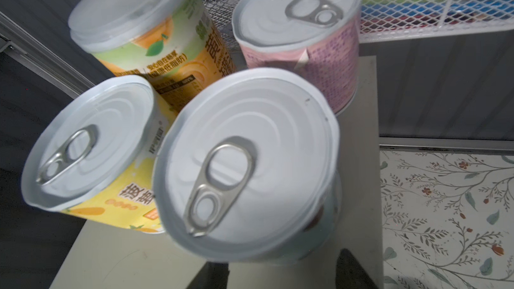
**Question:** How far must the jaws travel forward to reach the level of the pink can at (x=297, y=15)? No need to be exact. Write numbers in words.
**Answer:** sixty-nine millimetres

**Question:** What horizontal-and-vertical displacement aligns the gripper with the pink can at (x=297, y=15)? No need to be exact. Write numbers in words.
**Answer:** ten millimetres to the right, ninety-two millimetres up

